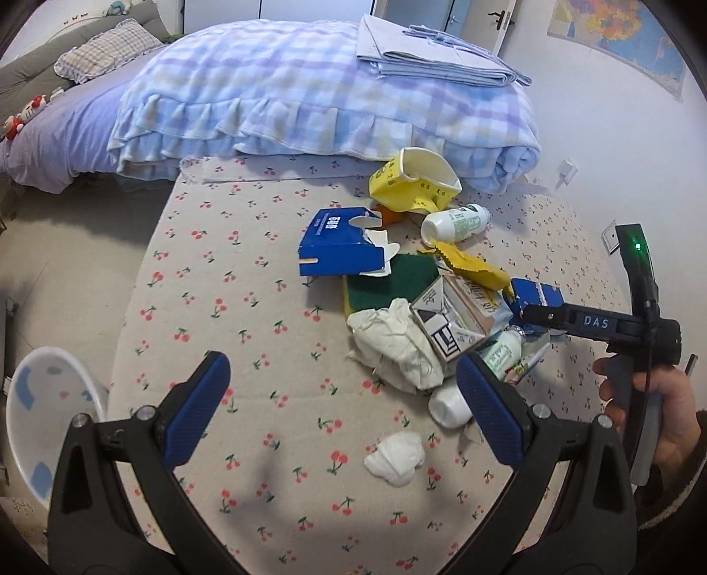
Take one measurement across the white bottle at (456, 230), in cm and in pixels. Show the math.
Real size: about 3.8 cm
Opposite edges: (451, 208), (459, 242)
Size in pixels = sqrt((459 - 451)^2 + (242 - 208)^2) = 35 px
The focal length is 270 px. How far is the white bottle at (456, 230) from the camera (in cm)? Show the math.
Distance = focal length * real size / size in pixels = 270 * 3.8 / 35 = 29.3 cm
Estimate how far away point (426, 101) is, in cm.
26.8
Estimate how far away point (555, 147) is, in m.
0.840
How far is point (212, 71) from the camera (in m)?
0.265
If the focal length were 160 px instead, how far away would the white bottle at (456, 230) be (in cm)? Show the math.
Distance = focal length * real size / size in pixels = 160 * 3.8 / 35 = 17.4 cm
